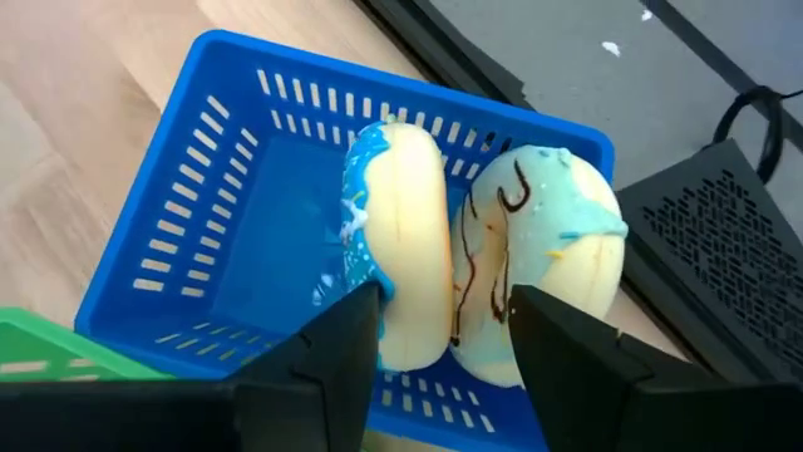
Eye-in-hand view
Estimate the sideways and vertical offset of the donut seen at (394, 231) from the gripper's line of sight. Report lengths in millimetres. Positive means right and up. -13, 19
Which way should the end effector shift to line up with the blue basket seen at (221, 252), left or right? left
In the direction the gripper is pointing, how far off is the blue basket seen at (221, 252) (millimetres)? 62
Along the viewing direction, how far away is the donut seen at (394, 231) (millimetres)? 103
